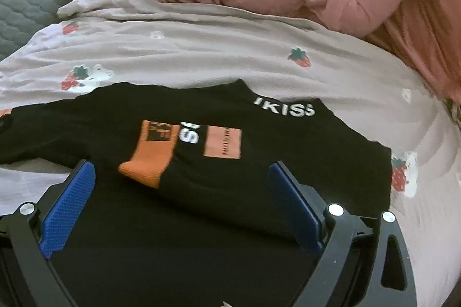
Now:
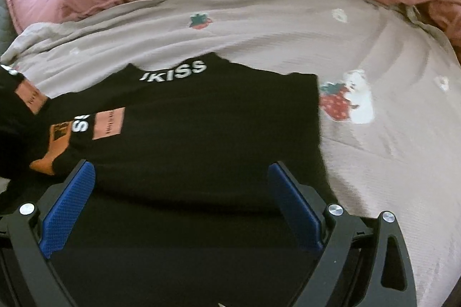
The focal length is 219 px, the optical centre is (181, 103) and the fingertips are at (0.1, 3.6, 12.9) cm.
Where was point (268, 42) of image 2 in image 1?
[359, 104]
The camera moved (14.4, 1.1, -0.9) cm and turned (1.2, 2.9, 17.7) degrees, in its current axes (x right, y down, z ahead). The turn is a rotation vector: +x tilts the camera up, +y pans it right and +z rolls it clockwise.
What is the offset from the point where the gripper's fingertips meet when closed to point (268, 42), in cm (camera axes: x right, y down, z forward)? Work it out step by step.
In image 1: (359, 104)
Lens distortion: too large to triangulate
Depth: about 31.1 cm
Right of the camera: about 13.5 cm
Down from the camera: about -9.4 cm
Offset = (right, down, depth) - fingertips = (13.5, -9.4, 31.1) - (0.1, 3.6, 12.9) = (13.4, -13.0, 18.2) cm
Is that point where the fingertips would close? no
